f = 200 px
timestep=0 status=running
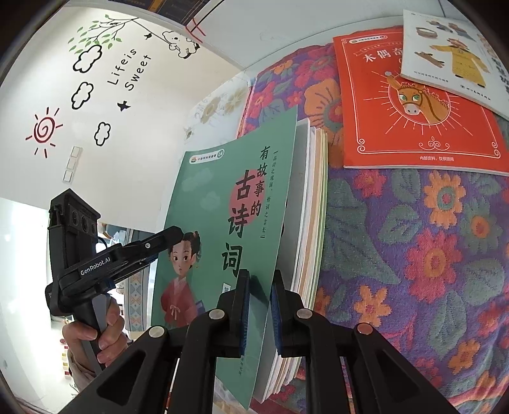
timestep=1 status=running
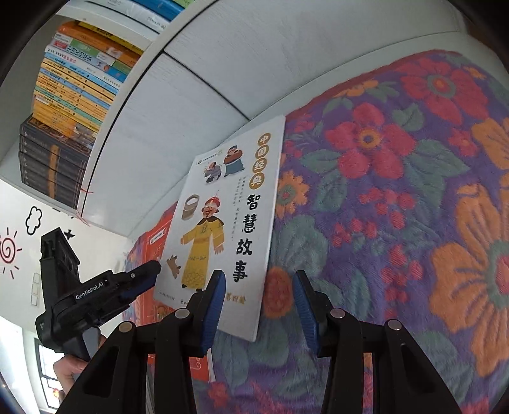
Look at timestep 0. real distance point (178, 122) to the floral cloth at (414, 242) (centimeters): 166.8
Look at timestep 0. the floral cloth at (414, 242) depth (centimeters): 10.5
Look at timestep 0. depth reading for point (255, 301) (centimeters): 11.9
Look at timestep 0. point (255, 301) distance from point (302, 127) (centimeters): 12.8
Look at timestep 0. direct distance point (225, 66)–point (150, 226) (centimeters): 177.7
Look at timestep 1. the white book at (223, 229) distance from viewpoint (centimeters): 18.6
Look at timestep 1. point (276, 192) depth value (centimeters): 16.4
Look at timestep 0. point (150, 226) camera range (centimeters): 130.6
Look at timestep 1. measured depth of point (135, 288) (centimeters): 21.4
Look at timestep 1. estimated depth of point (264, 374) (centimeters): 11.2
